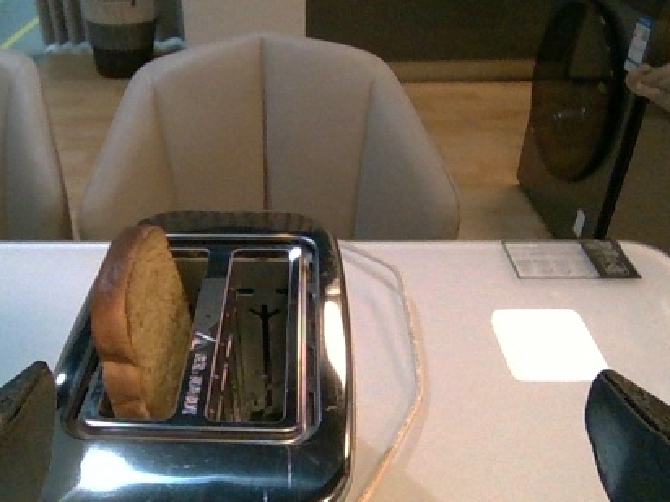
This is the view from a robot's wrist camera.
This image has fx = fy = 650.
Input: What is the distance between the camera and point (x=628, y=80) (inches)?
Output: 65
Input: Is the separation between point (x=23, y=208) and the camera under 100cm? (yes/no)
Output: Yes
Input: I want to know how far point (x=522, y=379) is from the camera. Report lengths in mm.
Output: 596
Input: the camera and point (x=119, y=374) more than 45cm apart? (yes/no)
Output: No
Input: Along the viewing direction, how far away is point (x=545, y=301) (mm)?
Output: 693
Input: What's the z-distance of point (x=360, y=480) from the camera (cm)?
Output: 49
